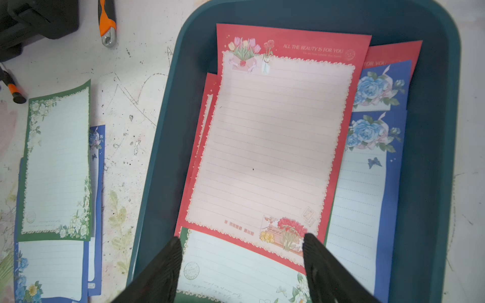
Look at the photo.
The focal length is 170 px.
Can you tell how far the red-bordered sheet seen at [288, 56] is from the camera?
204 mm

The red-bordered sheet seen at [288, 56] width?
169 mm

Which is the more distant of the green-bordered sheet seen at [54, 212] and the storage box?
The green-bordered sheet

